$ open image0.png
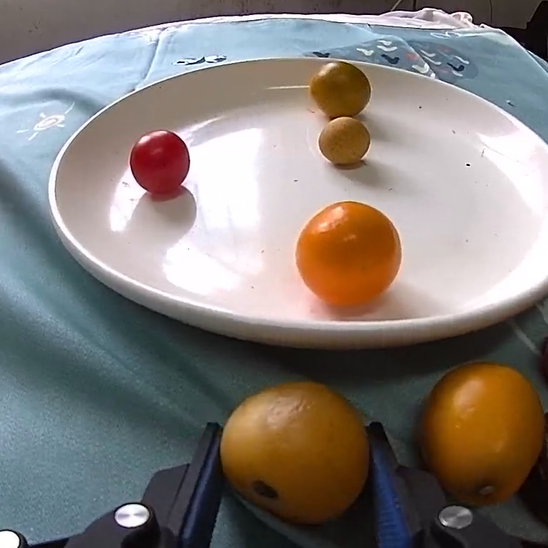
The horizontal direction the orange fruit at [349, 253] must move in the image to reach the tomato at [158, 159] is left.
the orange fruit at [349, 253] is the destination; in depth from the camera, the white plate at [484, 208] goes closer
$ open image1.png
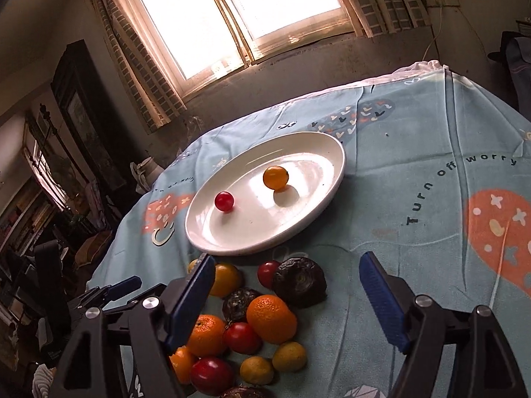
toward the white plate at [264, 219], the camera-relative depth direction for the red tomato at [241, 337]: farther
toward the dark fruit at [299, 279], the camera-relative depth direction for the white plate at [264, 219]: closer
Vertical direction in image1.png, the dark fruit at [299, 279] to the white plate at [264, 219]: up.
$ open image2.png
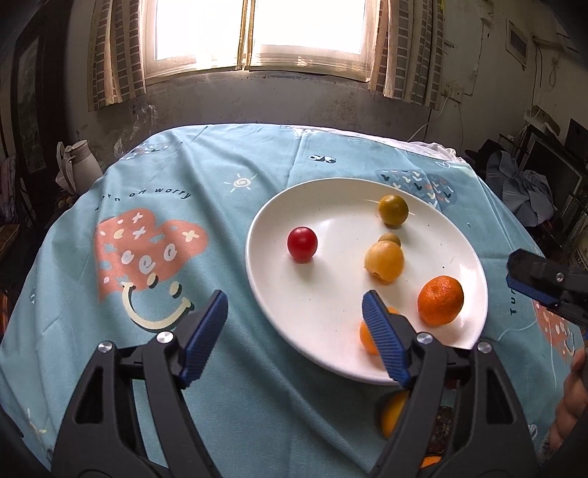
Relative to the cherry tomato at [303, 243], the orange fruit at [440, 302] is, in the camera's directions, 117 millimetres to the right, 51 millimetres down and 47 millimetres back.
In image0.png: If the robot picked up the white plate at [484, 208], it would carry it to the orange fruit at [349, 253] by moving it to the left in the frame.
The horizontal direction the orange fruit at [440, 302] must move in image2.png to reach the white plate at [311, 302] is left.
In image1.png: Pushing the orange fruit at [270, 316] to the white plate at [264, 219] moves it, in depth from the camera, farther
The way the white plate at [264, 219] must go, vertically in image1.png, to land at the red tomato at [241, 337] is down.
